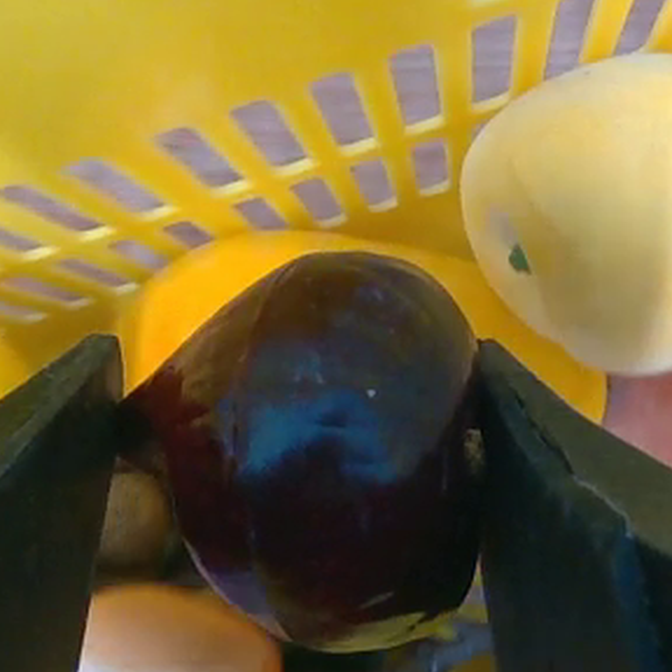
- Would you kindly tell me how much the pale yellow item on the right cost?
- I'm sorry, but the photo doesn't show its price, so I can't tell.
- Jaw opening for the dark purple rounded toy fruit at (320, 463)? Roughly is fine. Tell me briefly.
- Around 4 cm across.
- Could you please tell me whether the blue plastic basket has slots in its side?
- The basket does have slots in its side, but it is yellow rather than blue.
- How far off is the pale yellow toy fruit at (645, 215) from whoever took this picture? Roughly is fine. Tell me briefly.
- Estimated at 15 cm.
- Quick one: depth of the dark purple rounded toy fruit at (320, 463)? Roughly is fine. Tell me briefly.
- About 11 cm.
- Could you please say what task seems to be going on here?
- A gripper seems to be picking up a dark, rounded fruit-like item from a basket or placing it there.
